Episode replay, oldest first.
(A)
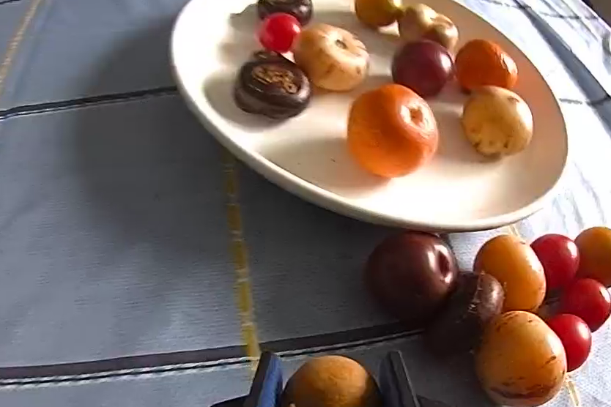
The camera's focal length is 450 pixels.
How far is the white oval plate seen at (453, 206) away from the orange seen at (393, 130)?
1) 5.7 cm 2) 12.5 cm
1
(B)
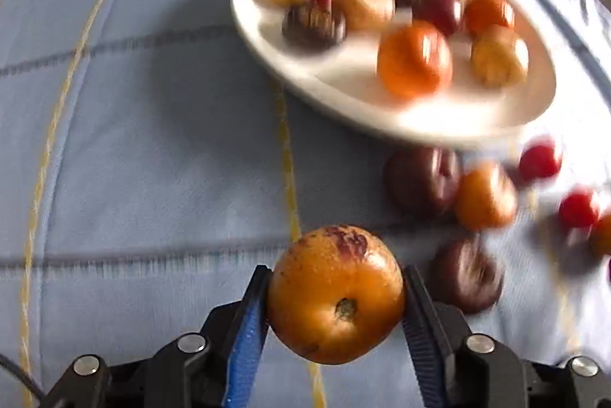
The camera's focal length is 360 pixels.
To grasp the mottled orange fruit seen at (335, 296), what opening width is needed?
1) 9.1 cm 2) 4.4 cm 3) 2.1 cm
2
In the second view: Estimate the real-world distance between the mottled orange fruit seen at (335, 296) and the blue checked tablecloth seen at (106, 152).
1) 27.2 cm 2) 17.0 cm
2
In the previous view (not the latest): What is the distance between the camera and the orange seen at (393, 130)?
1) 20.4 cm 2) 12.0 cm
1
